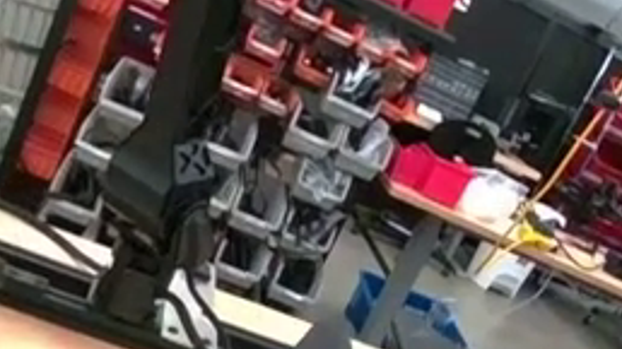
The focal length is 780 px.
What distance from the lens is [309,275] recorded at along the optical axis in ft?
7.886

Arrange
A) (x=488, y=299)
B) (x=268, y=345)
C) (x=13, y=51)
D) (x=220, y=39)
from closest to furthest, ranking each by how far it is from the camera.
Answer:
1. (x=220, y=39)
2. (x=268, y=345)
3. (x=13, y=51)
4. (x=488, y=299)

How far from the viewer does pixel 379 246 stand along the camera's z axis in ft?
14.279

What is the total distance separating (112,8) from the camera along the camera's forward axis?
2.439 m

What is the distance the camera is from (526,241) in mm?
2369

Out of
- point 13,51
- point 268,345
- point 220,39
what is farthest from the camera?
point 13,51

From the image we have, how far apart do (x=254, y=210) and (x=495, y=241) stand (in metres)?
0.730

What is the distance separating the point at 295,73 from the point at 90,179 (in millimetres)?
665

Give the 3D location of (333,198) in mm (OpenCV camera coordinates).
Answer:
(61, 71, 2214)

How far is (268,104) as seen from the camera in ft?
7.143

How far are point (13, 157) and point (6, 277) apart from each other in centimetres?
217.8

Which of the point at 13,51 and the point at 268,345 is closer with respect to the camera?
the point at 268,345

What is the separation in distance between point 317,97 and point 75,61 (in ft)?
2.765

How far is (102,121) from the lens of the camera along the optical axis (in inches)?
85.13

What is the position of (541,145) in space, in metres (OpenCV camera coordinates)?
(1.347, -0.164, 4.648)

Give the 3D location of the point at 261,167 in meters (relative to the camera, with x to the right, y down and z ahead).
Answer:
(-0.149, -0.019, 2.303)

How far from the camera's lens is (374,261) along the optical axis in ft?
13.785

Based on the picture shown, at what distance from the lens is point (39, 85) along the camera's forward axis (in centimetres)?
256.8

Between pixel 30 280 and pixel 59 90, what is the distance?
2064mm

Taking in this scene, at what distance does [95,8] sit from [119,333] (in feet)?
6.604

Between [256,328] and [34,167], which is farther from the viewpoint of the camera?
[34,167]

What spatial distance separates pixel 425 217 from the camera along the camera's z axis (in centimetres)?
261.7

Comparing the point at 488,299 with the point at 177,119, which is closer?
the point at 177,119
